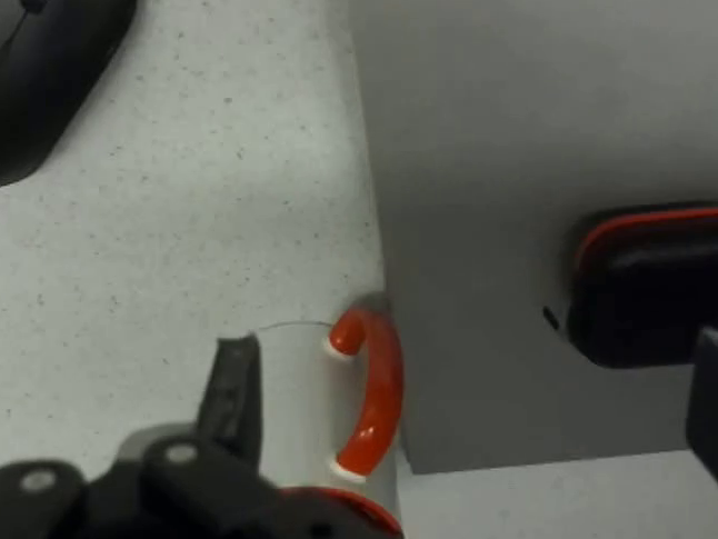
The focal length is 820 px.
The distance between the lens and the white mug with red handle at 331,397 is 35 cm.
